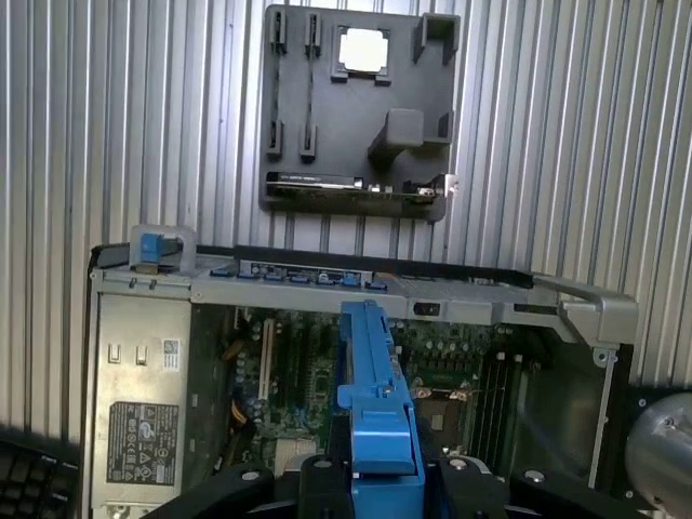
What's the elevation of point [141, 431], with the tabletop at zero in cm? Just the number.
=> 15.1
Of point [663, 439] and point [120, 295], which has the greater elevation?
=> point [120, 295]
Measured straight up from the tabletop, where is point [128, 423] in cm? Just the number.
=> 15.1
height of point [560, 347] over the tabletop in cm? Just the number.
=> 7.3
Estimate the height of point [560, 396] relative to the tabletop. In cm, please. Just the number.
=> 7.8
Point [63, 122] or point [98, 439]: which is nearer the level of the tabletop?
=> point [63, 122]
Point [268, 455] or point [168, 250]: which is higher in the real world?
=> point [168, 250]
